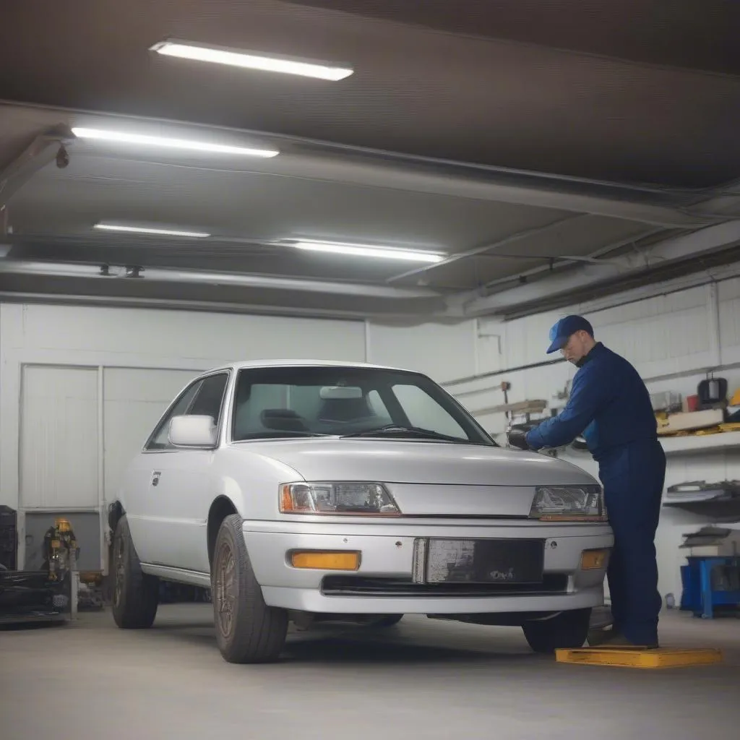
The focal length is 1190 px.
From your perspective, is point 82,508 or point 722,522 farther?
point 82,508

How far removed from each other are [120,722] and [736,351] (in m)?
7.83

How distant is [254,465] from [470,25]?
2.72 metres

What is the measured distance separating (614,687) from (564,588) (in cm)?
80

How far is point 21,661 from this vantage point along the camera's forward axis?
611 centimetres

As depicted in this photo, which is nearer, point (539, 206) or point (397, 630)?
point (397, 630)

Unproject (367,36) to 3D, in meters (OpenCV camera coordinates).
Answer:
(-0.01, -1.85, 6.57)

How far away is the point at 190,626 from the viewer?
8164 millimetres

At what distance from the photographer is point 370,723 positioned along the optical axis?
389cm

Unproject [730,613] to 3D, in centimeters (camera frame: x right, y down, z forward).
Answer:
(298, 201, 977)

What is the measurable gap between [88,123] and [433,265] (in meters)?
5.54

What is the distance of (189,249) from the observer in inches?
466

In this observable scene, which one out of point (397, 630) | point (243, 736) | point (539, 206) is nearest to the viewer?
point (243, 736)

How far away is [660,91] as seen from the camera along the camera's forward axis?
295 inches

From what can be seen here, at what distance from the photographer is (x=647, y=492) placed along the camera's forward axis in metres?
5.85

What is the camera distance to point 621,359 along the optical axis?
19.9 ft

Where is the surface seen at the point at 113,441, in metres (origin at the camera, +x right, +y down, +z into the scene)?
(-2.79, 0.77, 12.89)

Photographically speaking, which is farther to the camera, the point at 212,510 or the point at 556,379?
the point at 556,379

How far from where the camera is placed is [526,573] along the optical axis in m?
5.27

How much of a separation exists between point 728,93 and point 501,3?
214 centimetres

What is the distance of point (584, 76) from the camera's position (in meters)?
7.23

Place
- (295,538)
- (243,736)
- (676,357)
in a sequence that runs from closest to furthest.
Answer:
(243,736), (295,538), (676,357)

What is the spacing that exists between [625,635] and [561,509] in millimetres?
905
